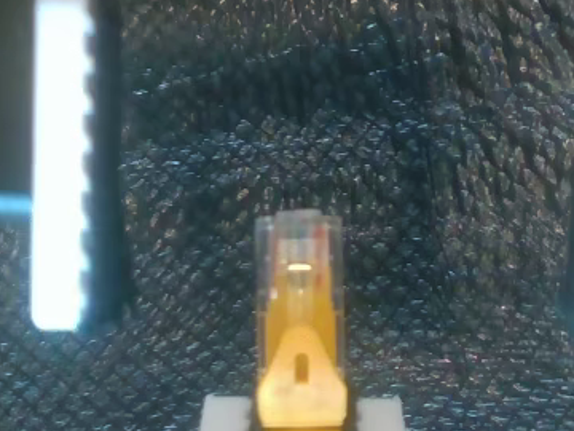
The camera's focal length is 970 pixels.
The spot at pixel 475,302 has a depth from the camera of 45.9 centimetres.
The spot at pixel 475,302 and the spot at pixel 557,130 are 9.4 centimetres apart.
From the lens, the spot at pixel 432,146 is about 47.4 centimetres away.
